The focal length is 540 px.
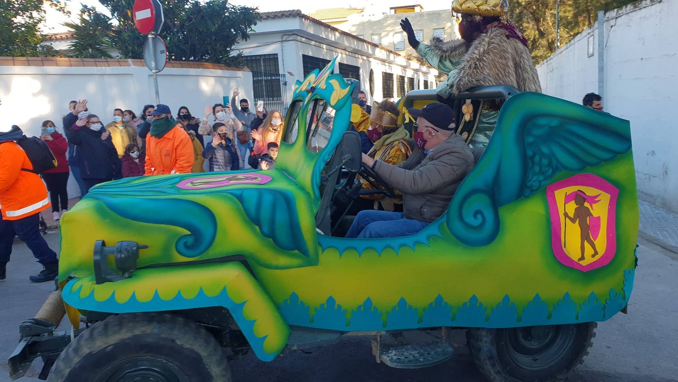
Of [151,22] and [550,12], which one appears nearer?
[151,22]

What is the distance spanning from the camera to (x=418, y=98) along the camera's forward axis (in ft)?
15.7

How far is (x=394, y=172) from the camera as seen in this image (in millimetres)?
3008

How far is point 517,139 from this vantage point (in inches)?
111

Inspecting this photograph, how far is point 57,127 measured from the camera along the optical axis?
9.79 metres

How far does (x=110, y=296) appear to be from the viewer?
2.44m

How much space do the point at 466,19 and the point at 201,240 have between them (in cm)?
275

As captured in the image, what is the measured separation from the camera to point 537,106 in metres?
2.82

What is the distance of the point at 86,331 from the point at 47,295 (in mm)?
3141

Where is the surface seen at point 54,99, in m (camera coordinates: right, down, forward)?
(-5.27, -1.69, 9.97)

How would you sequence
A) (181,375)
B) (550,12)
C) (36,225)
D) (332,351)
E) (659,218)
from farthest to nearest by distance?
(550,12), (659,218), (36,225), (332,351), (181,375)

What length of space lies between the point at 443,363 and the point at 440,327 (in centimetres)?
61

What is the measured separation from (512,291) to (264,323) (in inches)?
53.4

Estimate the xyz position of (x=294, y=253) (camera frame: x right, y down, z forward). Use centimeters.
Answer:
(-22, 31, 269)

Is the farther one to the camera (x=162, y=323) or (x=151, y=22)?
(x=151, y=22)

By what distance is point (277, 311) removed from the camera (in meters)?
2.69

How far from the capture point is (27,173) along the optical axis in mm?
5520

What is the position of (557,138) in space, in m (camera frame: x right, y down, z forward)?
(1.17, -0.28, 2.86)

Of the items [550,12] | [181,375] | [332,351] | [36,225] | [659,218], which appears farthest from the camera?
[550,12]

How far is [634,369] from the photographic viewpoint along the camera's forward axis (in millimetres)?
3521

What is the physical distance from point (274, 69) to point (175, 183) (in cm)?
1598

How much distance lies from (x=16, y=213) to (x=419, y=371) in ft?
14.0

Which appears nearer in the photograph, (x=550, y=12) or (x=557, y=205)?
(x=557, y=205)
